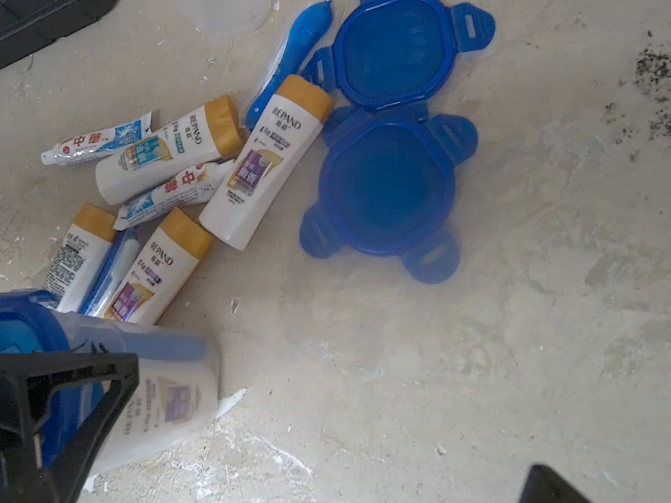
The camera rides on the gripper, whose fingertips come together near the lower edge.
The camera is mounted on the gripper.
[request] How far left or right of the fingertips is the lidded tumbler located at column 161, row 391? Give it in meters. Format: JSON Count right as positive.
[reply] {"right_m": -0.07}
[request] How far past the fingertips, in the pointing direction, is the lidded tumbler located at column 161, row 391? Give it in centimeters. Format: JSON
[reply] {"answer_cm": 13}
